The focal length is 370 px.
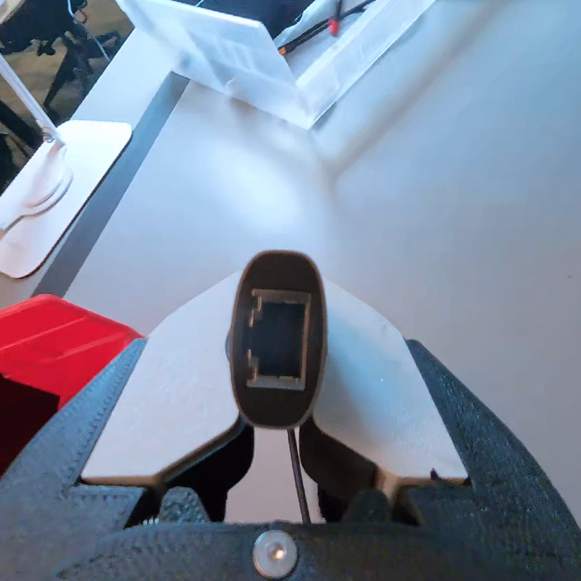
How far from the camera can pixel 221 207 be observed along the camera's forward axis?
34.1cm

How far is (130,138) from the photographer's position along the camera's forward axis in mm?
442

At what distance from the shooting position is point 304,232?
297mm

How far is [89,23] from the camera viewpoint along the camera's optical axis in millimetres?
2669

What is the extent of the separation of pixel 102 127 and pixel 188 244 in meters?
0.27

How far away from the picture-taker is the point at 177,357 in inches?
3.41

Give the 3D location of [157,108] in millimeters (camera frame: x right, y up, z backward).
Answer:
(-165, 223, -455)

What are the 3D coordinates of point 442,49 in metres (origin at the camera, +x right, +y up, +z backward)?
(0.133, 0.213, -0.338)

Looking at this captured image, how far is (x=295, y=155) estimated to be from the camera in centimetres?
34.0

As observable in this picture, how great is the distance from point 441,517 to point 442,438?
1.6 centimetres

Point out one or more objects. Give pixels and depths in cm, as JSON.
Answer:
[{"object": "grey hub", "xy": [278, 343], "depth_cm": 6.4}]

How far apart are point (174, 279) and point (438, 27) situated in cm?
33.5

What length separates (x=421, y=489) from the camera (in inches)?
2.43

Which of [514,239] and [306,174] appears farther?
[306,174]

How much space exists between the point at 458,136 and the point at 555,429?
21.4 cm

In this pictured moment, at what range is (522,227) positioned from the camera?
0.24 m
